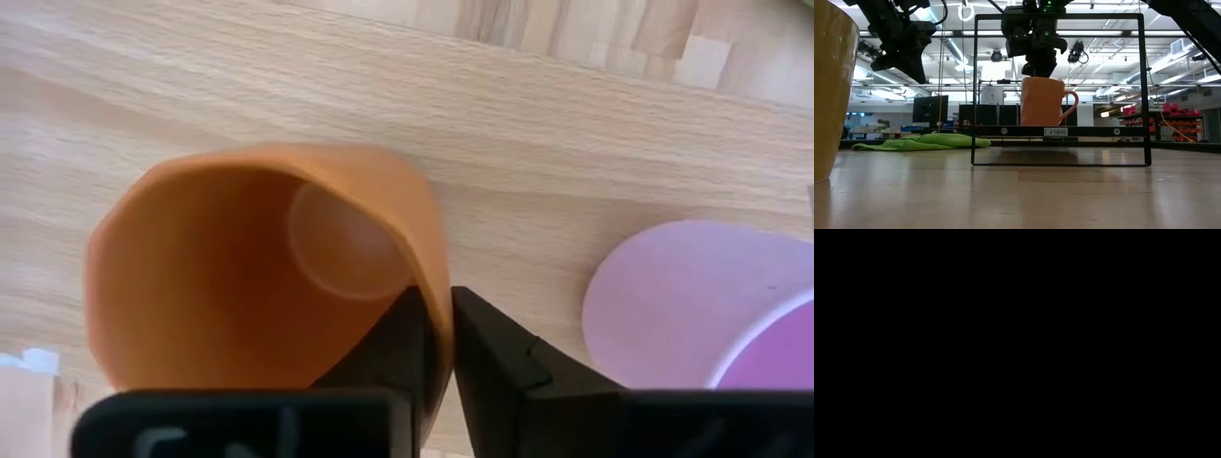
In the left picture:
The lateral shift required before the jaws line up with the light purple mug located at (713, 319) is 7 cm right.
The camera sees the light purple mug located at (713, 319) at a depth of 11 cm.
